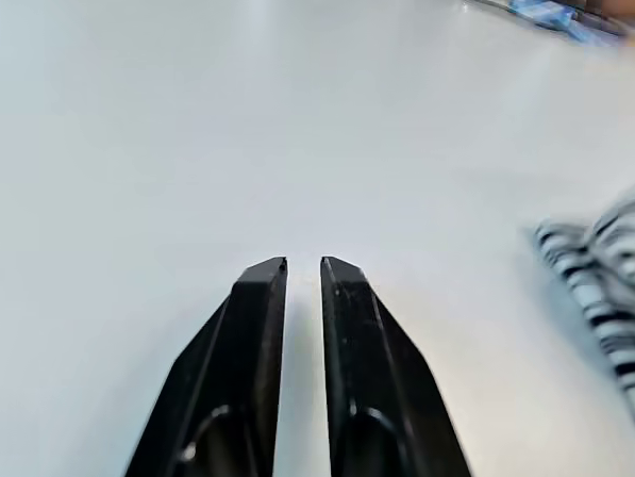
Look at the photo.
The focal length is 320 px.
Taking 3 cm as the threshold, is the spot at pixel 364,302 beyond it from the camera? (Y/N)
Y.
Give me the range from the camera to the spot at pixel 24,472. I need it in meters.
0.073
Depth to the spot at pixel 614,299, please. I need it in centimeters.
13.3
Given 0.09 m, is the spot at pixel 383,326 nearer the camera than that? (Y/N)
Y.
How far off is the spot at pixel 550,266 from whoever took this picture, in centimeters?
15.4
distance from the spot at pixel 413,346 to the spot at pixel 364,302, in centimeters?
1.3
